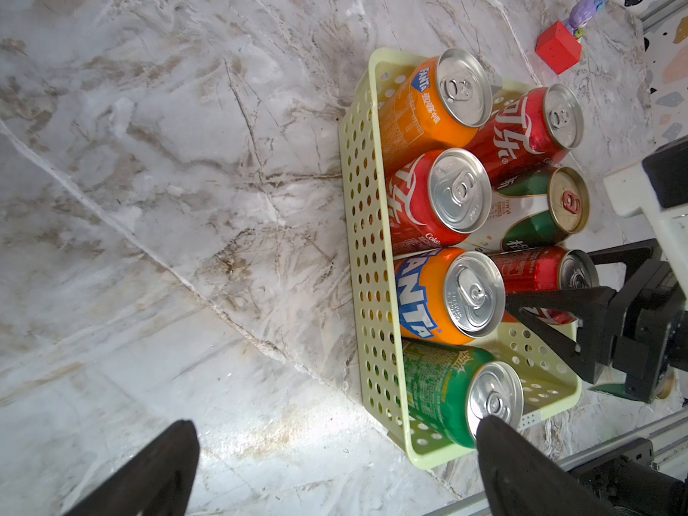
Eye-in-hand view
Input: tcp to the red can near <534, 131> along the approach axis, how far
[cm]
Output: 20.5 centimetres
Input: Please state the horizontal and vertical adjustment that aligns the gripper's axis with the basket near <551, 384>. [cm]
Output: 22.3 centimetres to the right and 14.6 centimetres down
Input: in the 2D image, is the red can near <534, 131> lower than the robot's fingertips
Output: No
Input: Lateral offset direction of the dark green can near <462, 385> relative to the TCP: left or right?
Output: Right
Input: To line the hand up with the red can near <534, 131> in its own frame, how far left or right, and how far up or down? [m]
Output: 0.168 metres to the right and 0.074 metres up
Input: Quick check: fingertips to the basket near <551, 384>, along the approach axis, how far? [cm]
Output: 15.4 centimetres
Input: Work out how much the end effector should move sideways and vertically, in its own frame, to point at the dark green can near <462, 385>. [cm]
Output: 8.3 centimetres to the right and 6.1 centimetres down
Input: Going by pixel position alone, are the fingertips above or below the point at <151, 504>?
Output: Above
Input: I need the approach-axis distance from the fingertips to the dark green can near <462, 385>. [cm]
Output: 7.4 centimetres
